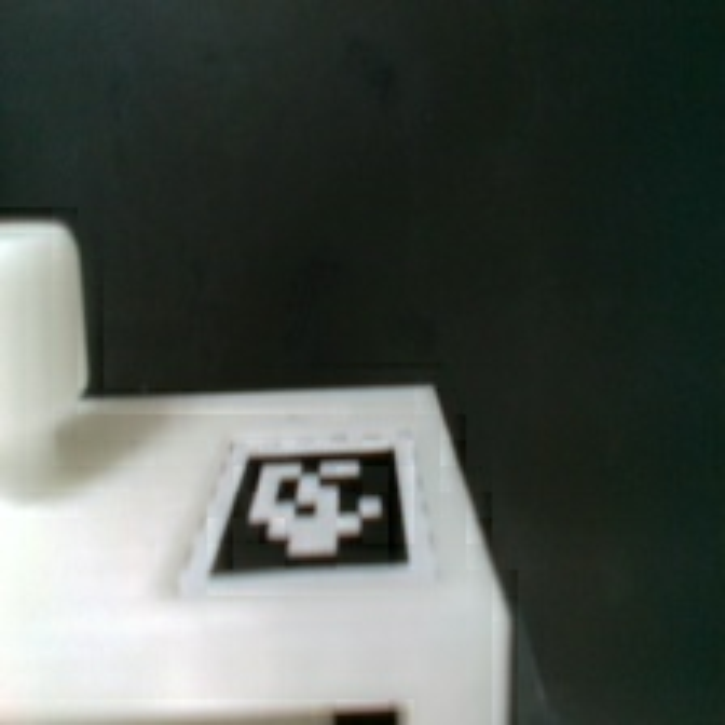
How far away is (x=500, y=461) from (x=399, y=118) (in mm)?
61

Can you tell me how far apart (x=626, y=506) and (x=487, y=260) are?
0.193 ft

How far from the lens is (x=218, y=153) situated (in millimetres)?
132

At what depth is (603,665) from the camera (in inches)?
6.08

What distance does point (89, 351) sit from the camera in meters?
0.135

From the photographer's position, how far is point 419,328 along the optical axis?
5.50 inches

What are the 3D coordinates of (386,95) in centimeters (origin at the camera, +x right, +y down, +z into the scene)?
(0.5, -3.8, 13.2)

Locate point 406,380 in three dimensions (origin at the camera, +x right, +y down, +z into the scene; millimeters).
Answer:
(11, 4, 141)

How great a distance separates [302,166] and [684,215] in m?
0.104

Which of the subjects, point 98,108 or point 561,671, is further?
point 561,671

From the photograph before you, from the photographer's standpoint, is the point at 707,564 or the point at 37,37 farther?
the point at 707,564

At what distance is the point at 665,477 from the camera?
0.149m

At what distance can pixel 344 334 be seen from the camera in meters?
0.139

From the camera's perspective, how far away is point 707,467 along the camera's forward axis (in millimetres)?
149

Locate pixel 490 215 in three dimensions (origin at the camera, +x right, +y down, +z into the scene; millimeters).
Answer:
(33, -21, 137)

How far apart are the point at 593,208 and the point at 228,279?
0.324 ft

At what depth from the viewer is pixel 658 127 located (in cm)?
13.7

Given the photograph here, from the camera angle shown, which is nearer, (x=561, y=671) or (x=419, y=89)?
(x=419, y=89)

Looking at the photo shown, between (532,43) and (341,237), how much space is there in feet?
0.187

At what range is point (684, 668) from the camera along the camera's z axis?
0.156m

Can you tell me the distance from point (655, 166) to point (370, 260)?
0.257 ft
